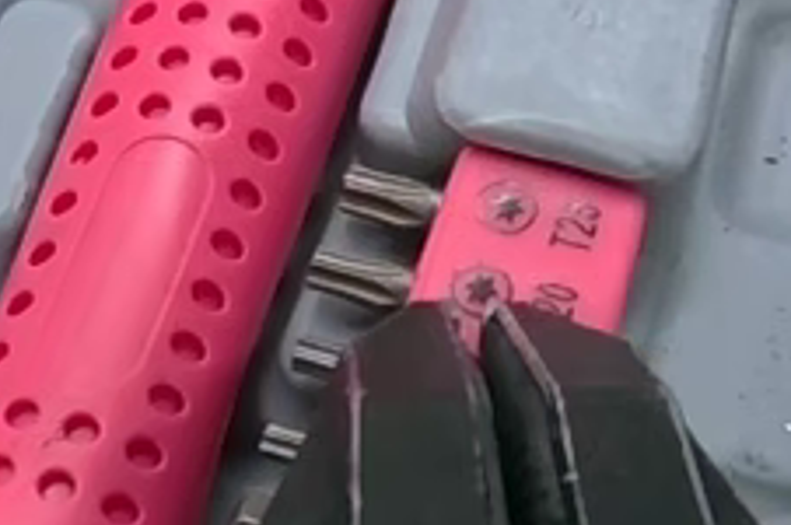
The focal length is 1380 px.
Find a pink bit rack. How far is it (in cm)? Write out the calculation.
Location: (551, 243)
Edges: (432, 220), (634, 265)
Size in pixels = sqrt((634 - 432)^2 + (265 - 220)^2) = 207 px
Physical size: about 1.6 cm
Distance from the camera = focal length * physical size / size in pixels = 1380 * 1.6 / 207 = 10.7 cm
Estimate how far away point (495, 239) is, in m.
0.11
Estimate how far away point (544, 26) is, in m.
0.12
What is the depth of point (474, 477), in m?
0.07
